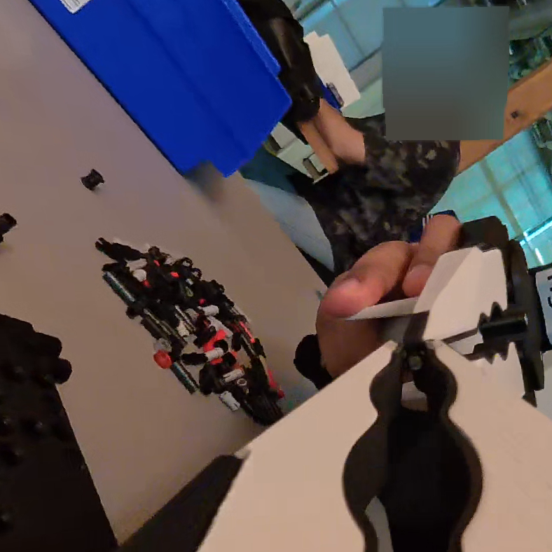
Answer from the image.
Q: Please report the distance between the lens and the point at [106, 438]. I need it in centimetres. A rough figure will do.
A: 21 cm
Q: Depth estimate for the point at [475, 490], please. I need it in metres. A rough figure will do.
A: 0.08 m
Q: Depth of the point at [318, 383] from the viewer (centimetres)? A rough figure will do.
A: 35 cm
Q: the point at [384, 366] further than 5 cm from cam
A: Yes
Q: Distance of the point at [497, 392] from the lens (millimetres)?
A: 103 mm
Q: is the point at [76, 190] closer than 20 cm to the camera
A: No
